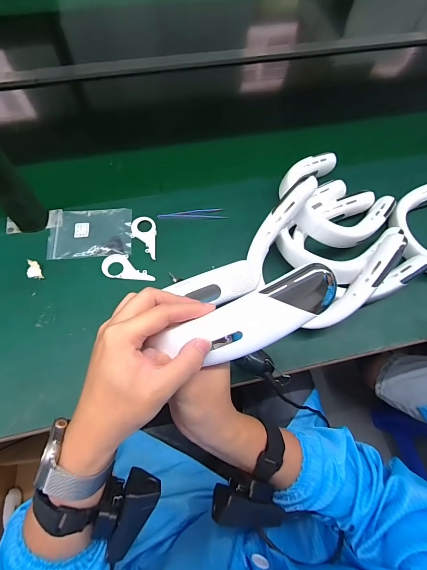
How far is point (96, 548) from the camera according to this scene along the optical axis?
0.28m

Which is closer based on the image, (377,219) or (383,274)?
(383,274)

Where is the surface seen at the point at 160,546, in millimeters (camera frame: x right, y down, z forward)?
(-85, 425, 502)

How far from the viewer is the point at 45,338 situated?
495mm

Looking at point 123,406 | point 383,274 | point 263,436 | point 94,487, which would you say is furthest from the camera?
point 383,274

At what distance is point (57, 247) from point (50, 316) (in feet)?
0.44

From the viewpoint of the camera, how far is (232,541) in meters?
0.36

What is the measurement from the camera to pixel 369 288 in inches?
17.74

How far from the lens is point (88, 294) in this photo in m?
0.53

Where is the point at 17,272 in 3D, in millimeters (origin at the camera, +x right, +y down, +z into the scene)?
(-345, -23, 544)

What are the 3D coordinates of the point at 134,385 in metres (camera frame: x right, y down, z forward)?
(-0.060, 0.077, 0.236)

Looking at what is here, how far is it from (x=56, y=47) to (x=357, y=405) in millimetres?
1762

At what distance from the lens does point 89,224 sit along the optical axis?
0.58m

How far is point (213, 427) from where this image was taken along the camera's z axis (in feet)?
0.93

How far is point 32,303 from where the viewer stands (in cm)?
51.9

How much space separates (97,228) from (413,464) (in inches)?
52.50

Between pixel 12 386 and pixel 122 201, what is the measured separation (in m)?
0.37

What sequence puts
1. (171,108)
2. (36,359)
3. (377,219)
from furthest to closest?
1. (171,108)
2. (377,219)
3. (36,359)

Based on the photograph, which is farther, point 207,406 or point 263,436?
point 263,436

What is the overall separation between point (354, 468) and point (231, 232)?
0.40 meters

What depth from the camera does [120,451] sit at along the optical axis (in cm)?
59.1

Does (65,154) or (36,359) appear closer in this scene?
(36,359)

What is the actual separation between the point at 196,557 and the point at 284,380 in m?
0.24
